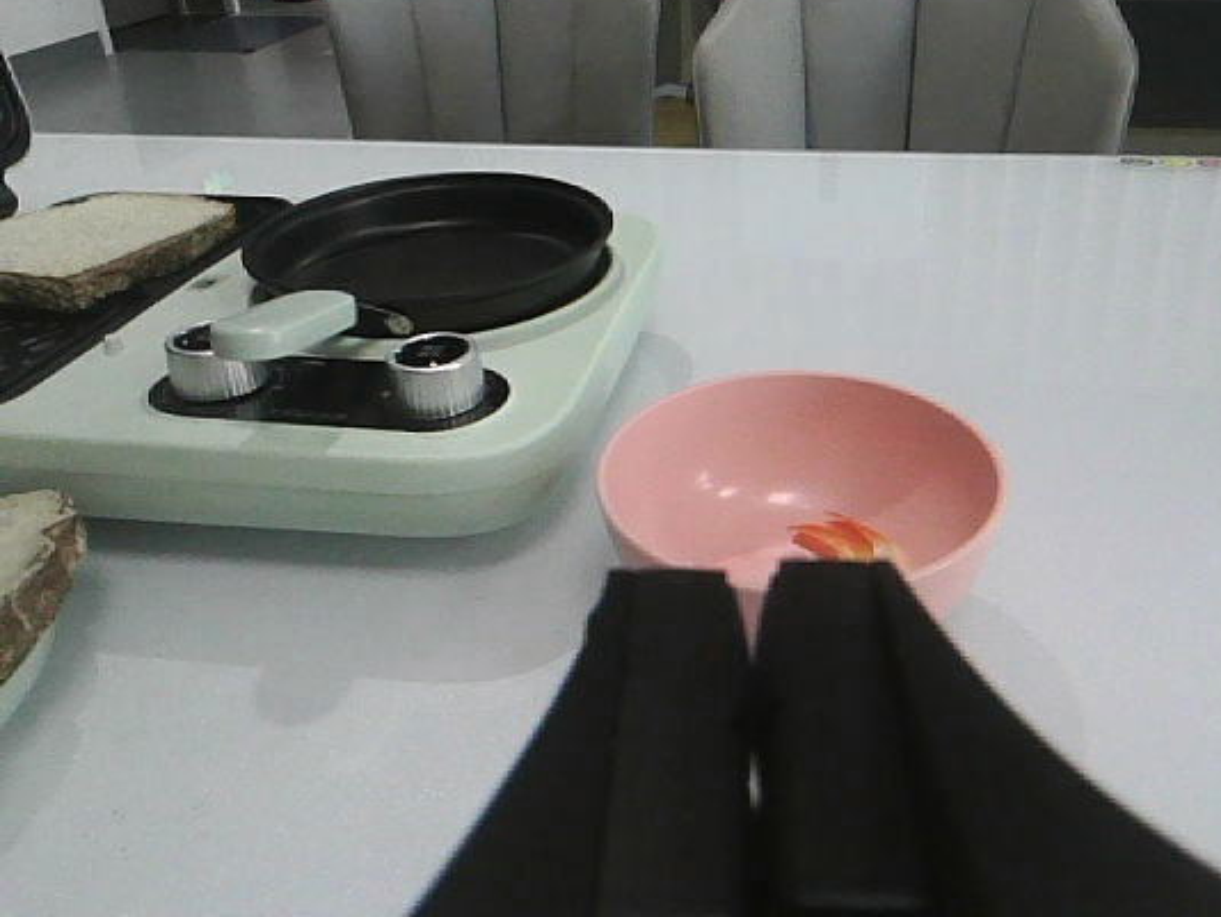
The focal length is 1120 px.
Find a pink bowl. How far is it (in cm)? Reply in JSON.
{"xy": [719, 469], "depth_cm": 41.6}
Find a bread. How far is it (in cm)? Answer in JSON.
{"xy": [69, 254], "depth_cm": 51.6}
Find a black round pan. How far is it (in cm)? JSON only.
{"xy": [453, 252], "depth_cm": 55.5}
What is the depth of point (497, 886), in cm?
6.9
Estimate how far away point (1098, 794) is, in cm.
7.5
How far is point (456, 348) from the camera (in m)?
0.403
